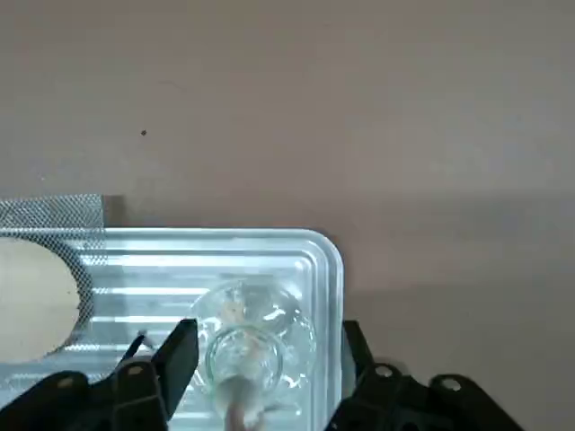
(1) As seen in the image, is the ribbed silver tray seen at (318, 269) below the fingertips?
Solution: no
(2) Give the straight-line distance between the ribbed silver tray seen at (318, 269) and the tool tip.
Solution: approximately 3.4 inches
